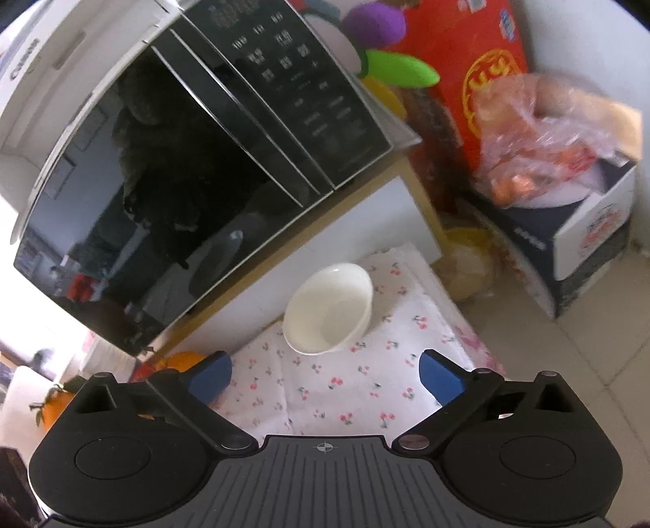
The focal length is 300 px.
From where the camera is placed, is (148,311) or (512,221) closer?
(148,311)

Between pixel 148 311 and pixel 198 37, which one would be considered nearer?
pixel 198 37

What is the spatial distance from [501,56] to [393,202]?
322 millimetres

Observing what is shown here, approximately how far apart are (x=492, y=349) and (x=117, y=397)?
24.44 inches

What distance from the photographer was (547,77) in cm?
28.7

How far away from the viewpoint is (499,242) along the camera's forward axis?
52.5 centimetres

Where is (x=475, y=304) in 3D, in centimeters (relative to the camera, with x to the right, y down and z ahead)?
(32.9, 5.3, 60.7)

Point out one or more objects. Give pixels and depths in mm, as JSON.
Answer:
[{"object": "small white bowl", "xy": [329, 309], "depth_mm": 387}]

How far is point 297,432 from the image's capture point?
0.999ft

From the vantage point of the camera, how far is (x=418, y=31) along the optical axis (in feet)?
0.893

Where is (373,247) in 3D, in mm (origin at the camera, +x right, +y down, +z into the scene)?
(67, -46, 417)

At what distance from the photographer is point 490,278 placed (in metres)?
0.568

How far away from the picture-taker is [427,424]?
62mm

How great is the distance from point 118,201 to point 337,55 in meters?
0.288

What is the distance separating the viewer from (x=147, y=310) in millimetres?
344

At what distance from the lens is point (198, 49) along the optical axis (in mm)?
187

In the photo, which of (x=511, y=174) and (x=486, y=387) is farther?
(x=511, y=174)

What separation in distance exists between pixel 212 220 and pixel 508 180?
1.342 ft
